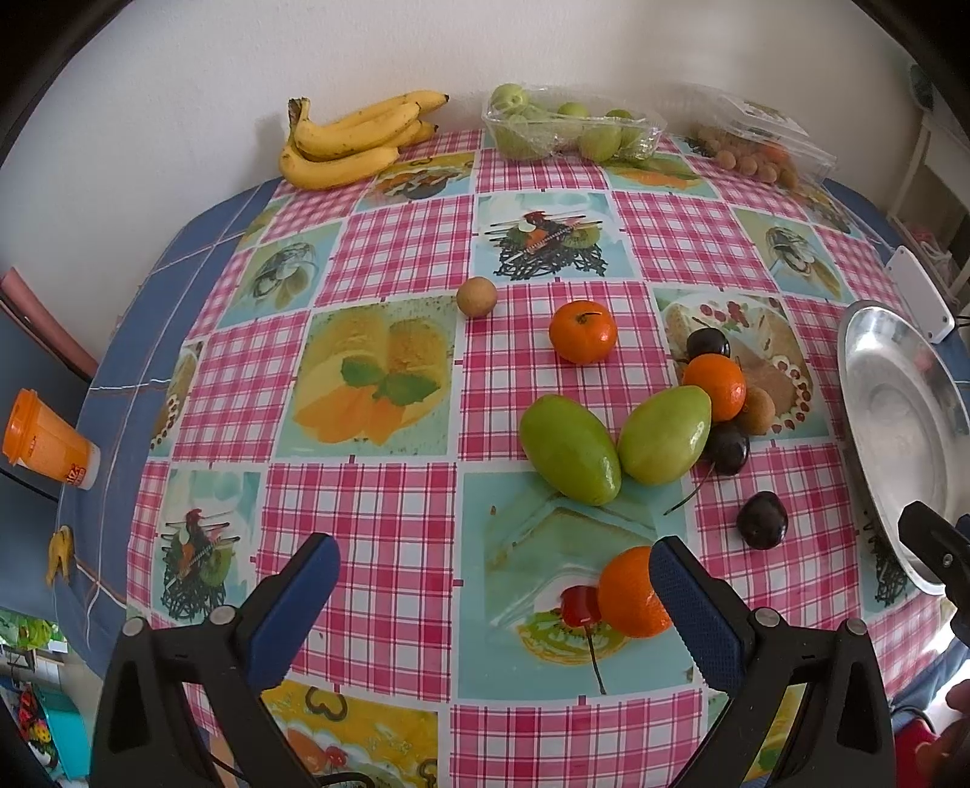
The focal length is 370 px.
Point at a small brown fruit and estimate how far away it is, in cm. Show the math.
Location: (476, 296)
Endpoints: (462, 312), (491, 282)
Size in the image = sqrt((491 - 462)^2 + (312 - 282)^2) = 42 px
True size: about 2.6 cm
Distance = focal length * true size / size in the image = 370 * 2.6 / 42 = 22.9 cm
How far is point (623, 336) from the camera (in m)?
0.217
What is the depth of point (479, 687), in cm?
14.5
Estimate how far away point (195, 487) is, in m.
0.208
